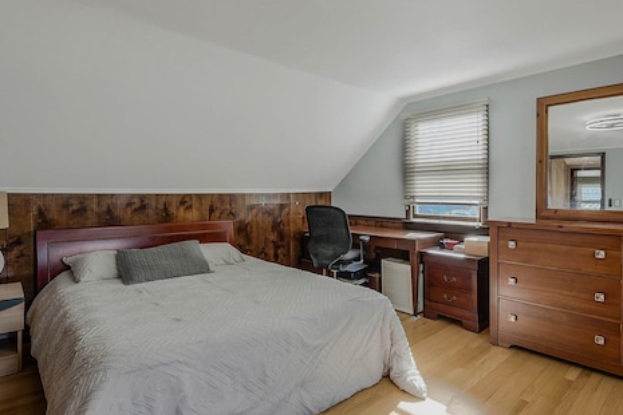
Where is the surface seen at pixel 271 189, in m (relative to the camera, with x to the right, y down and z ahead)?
(-0.46, -0.22, 4.47)

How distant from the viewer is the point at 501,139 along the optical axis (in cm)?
327

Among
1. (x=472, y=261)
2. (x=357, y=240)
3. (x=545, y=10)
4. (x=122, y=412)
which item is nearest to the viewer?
(x=122, y=412)

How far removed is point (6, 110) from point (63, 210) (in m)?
0.97

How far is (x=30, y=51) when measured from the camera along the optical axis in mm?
2283

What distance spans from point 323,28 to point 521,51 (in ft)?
4.98

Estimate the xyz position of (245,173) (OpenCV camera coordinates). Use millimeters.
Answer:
(-687, -371, 4038)

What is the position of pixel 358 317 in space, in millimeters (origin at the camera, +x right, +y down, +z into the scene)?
(293, 668, 2256)

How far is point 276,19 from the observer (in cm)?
221

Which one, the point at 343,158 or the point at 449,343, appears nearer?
the point at 449,343

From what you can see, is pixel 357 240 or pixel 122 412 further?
pixel 357 240

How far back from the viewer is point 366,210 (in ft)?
15.2

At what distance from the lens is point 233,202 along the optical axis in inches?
166

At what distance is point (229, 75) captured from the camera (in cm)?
290

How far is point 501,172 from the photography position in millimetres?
3288

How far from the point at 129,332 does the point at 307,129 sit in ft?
8.44

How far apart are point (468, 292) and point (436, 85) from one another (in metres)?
1.96

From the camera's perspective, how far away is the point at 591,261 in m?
2.38

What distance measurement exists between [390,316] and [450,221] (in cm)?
169

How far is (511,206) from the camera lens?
10.6 ft

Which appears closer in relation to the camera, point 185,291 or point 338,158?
point 185,291

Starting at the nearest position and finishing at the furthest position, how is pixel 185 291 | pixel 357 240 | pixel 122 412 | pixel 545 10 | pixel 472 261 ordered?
pixel 122 412 < pixel 545 10 < pixel 185 291 < pixel 472 261 < pixel 357 240

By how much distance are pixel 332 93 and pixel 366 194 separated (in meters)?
1.55
